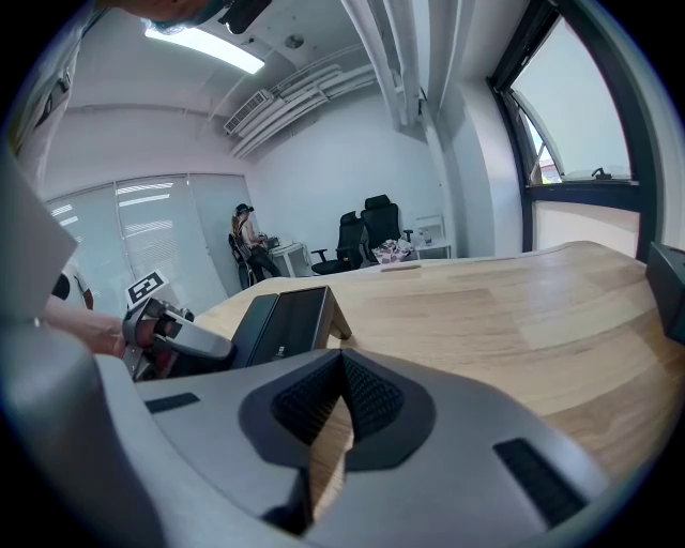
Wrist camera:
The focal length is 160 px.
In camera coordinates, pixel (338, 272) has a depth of 1.96 m.
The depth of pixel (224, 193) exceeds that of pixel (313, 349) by 2.15 m.
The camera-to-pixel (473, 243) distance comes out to 1.42 m.
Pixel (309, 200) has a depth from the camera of 2.52 m.
